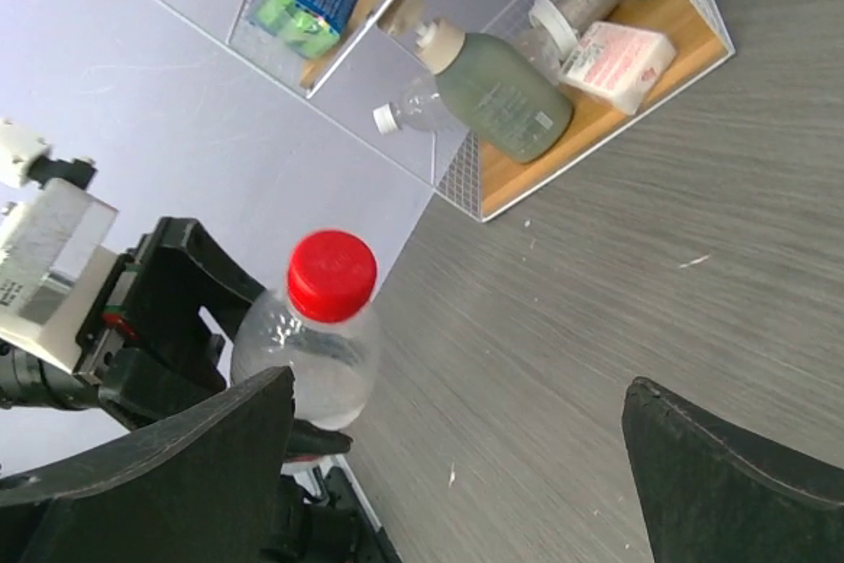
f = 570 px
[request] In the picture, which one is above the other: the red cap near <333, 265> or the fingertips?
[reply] The red cap near <333, 265> appears above the fingertips in the picture.
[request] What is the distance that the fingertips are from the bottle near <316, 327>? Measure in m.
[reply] Distance is 0.093 m.
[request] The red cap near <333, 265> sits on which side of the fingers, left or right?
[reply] Left, no doubt.
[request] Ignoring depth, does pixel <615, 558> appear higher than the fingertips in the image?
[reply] No.
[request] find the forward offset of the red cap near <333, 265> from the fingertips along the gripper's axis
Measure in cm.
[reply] Looks like 5.9 cm.
